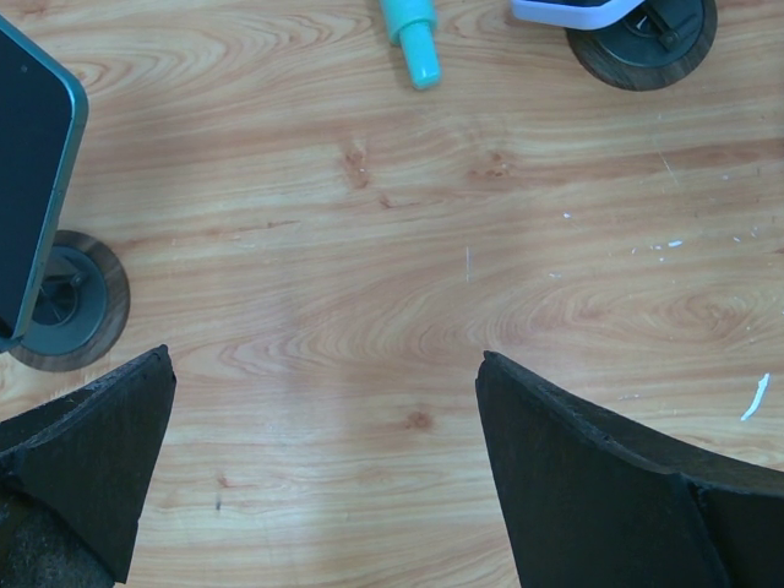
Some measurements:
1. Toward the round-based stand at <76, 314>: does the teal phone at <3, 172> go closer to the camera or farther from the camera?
Farther.
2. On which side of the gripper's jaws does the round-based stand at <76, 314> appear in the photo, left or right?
Left.
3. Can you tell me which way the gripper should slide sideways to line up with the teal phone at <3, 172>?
Left.
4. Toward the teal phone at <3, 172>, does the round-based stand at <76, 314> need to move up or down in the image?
Up.
